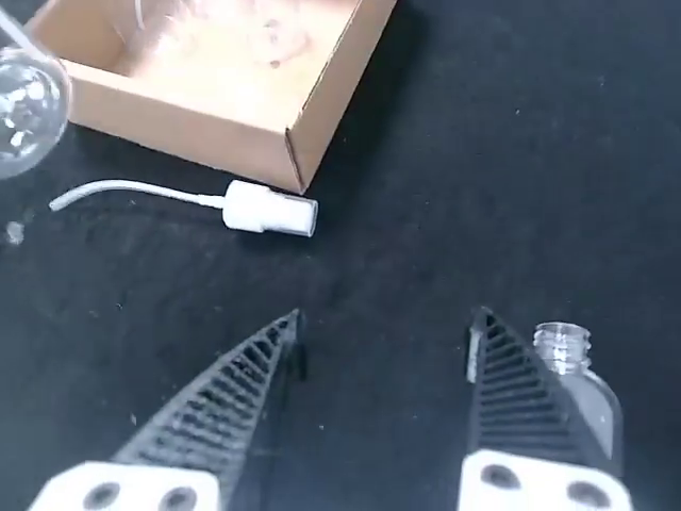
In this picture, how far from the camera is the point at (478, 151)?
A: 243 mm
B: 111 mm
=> A
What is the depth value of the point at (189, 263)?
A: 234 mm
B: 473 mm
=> A
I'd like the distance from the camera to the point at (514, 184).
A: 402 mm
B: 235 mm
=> B
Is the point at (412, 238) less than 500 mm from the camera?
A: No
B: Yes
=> B
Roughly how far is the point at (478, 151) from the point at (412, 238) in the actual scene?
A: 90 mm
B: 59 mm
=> B
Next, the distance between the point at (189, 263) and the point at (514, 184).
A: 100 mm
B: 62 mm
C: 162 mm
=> C
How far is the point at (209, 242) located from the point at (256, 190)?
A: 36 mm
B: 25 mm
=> A
